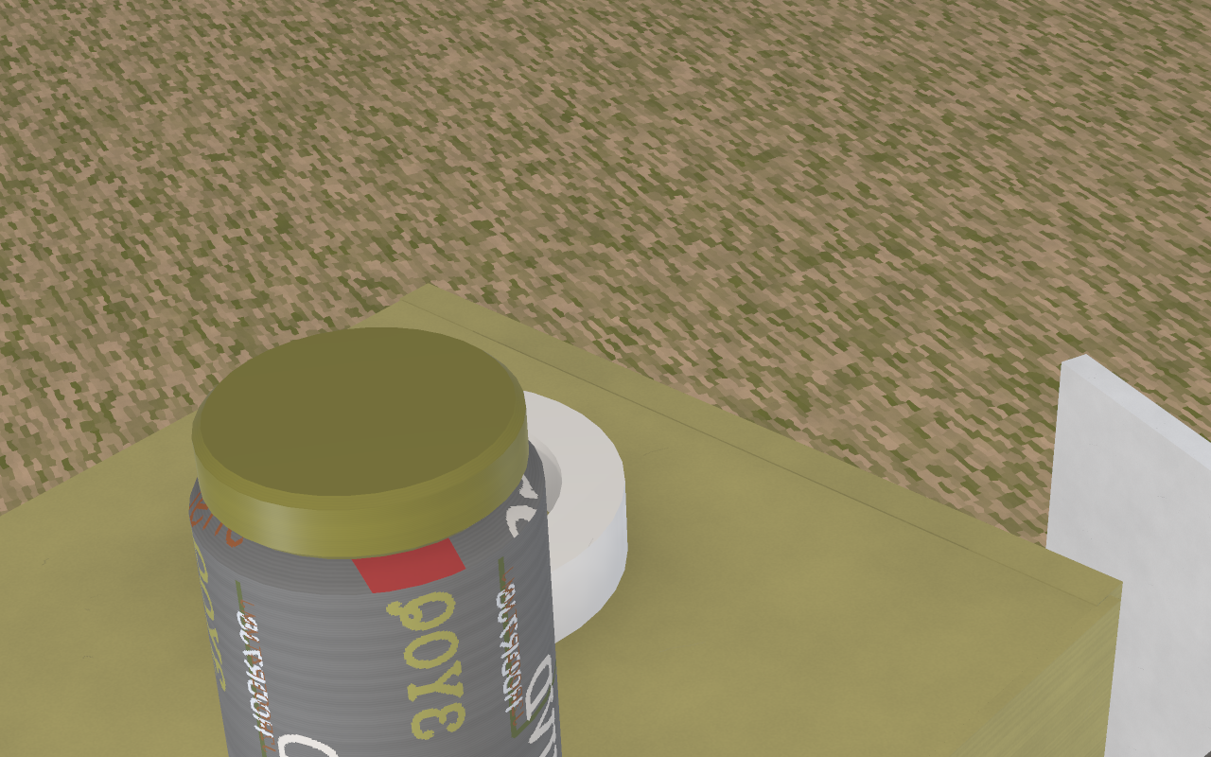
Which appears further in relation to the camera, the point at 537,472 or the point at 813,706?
the point at 813,706

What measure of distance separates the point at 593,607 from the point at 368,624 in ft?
0.60

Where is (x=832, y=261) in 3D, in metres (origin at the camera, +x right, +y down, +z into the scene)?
(0.386, -0.199, 3.775)

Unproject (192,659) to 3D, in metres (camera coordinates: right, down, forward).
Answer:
(-0.113, 0.076, 0.603)

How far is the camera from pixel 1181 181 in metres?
3.98

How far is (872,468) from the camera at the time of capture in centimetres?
323.6

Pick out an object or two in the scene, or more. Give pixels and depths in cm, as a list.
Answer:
- jar (376, 552): 43.0 cm

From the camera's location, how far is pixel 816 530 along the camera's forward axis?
2.112 feet

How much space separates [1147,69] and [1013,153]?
481 mm

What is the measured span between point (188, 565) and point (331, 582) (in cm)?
21.9

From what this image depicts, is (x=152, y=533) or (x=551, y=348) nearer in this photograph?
(x=152, y=533)

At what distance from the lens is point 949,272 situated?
12.234 feet

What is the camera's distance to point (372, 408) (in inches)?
17.76

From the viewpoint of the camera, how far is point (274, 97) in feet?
14.56

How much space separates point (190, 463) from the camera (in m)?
0.69

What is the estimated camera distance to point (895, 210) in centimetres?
392.6

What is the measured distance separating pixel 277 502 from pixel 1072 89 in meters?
4.07

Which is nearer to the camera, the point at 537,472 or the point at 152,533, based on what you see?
the point at 537,472
